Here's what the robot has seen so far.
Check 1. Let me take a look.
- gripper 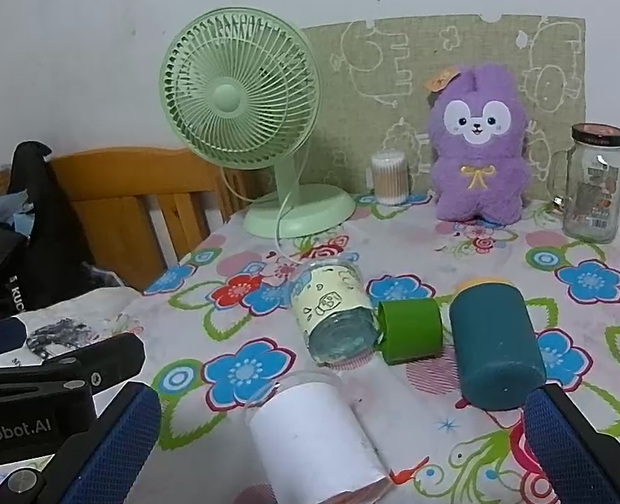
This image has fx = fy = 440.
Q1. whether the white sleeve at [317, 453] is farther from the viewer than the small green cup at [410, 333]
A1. no

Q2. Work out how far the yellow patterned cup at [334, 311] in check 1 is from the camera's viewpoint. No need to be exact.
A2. Somewhere near 347 millimetres.

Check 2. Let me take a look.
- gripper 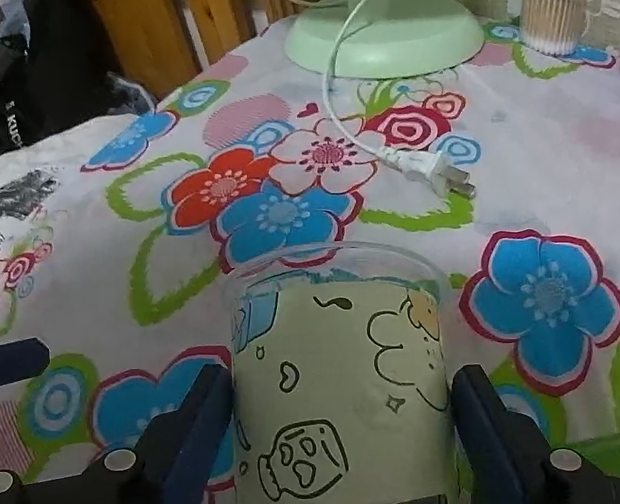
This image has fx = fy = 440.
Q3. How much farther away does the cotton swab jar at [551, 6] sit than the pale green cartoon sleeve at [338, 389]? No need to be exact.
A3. Estimated 176 millimetres.

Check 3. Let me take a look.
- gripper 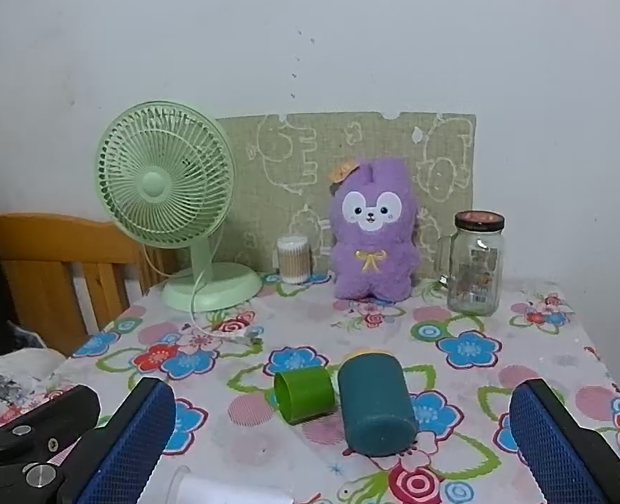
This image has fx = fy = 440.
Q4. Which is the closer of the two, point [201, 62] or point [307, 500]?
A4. Point [307, 500] is closer to the camera.

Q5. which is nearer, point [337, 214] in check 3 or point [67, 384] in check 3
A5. Closer: point [67, 384] in check 3

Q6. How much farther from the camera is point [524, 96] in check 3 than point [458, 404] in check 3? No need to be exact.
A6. Approximately 201 millimetres.

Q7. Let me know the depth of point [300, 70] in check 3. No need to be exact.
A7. The camera is 697 millimetres from point [300, 70] in check 3.

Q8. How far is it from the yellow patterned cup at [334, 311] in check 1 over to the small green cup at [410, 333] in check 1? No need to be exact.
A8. roughly 64 millimetres

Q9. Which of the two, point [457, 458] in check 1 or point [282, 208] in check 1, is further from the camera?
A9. Point [282, 208] in check 1 is further away.

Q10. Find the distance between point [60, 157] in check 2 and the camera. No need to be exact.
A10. The camera is 518 millimetres from point [60, 157] in check 2.

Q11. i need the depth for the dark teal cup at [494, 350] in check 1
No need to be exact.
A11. That's 283 millimetres.

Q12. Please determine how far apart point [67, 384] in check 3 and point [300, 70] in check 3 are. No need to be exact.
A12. 599 millimetres

